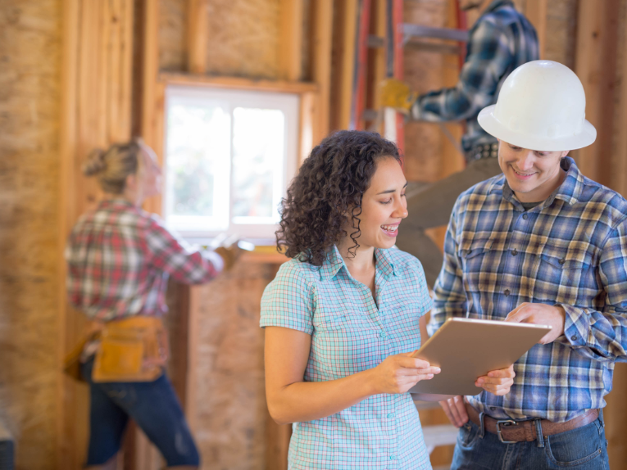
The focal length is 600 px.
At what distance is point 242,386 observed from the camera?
12.3 feet

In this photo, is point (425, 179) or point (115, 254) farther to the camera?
point (425, 179)

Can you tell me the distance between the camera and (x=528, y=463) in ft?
4.95

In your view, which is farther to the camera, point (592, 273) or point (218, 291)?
point (218, 291)

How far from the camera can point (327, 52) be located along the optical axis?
3.63 metres

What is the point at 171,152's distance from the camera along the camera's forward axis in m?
3.68

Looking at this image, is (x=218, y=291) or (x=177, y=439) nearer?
(x=177, y=439)

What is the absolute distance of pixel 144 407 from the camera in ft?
9.33

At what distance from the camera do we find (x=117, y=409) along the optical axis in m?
3.01

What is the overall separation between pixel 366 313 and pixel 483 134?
1102mm

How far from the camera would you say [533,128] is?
4.77ft

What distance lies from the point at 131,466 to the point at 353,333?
2.71 m

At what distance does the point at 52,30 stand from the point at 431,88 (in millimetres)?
2194

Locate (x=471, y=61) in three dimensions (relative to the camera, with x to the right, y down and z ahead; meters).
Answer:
(0.57, -0.62, 2.14)

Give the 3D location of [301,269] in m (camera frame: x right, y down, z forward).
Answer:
(-0.03, 0.08, 1.40)

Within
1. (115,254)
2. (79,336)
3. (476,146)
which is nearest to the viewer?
(476,146)

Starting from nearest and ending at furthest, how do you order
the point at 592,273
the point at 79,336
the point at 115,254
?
the point at 592,273 → the point at 115,254 → the point at 79,336

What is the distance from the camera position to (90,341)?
2.99 m

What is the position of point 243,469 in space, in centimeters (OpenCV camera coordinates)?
(-44, 148, 380)

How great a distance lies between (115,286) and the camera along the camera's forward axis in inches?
112

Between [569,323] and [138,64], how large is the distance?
9.48 ft

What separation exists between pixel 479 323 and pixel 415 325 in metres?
0.42

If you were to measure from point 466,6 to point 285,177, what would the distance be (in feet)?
5.49
